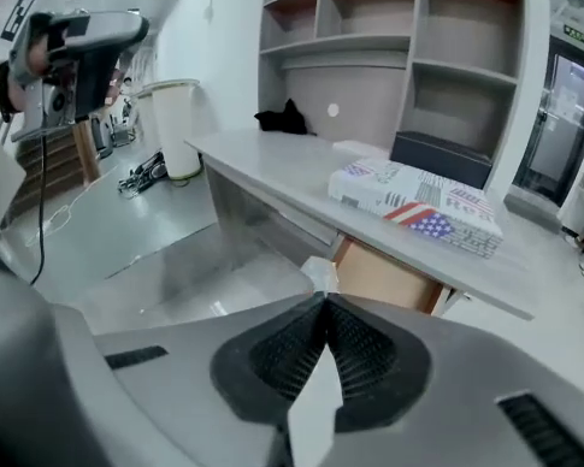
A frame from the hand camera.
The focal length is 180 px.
(1) Calculate the distance from the spot at pixel (234, 218) to the drawer at (391, 275). In centimeters, please. Roughly is fine. Just the number.
Solution: 77
(2) Calculate the distance from the spot at pixel (383, 135) to the spot at pixel (202, 165). In centimeters, please. Roughly is fine. Just the number.
Solution: 156
(3) Calculate the distance from the spot at pixel (364, 169) to the spot at pixel (428, 173). In centimeters, please. Roughly is fine. Just the number.
Solution: 13
(4) Calculate the distance from the spot at pixel (349, 321) to the spot at pixel (283, 104). In centimeters, please. Roughly is fine. Just the number.
Solution: 91
(5) Between the spot at pixel (283, 104) and the drawer at (391, 275), which is at greater depth?
Solution: spot at pixel (283, 104)
